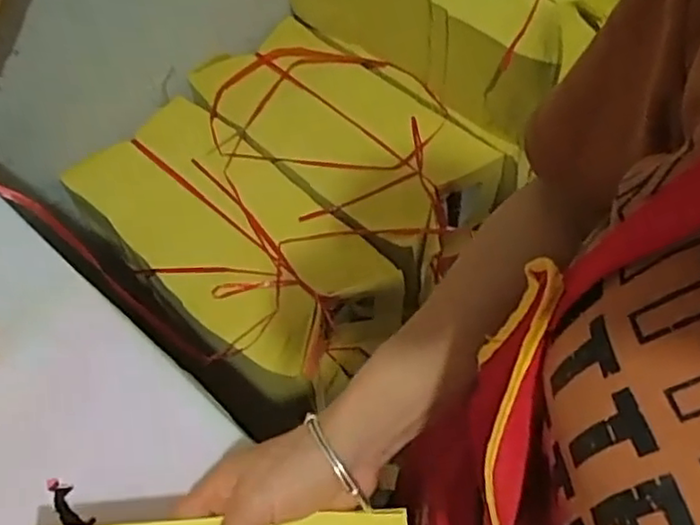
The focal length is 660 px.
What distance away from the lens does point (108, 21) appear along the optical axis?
3.150 ft

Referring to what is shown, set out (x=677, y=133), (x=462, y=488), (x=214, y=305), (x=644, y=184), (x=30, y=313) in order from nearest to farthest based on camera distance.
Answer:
(x=644, y=184) → (x=677, y=133) → (x=462, y=488) → (x=30, y=313) → (x=214, y=305)

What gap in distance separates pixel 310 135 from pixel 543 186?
0.938m

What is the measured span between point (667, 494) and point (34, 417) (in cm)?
43.3

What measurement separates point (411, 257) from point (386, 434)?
532 millimetres

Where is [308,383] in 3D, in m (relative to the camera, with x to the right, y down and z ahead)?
(-0.051, 0.151, 0.819)

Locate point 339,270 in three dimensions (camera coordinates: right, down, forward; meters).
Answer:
(-0.014, 0.010, 0.857)

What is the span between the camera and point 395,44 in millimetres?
1222

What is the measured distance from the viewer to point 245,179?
3.124ft

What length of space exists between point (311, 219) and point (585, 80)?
0.621 metres

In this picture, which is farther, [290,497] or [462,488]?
[462,488]

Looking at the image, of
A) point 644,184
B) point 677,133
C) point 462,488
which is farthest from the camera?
point 462,488

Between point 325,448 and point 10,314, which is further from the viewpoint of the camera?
point 10,314

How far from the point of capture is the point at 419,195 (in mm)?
940

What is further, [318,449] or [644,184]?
[318,449]

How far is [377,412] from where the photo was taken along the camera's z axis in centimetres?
34.8

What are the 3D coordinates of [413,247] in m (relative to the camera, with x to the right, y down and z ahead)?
(0.084, -0.019, 0.870)

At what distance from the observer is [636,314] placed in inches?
7.18

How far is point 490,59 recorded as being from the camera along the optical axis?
36.69 inches

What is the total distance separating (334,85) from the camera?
3.489ft

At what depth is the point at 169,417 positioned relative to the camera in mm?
471

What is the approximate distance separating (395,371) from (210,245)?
22.51 inches

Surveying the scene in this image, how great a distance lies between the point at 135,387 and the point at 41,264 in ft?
0.480
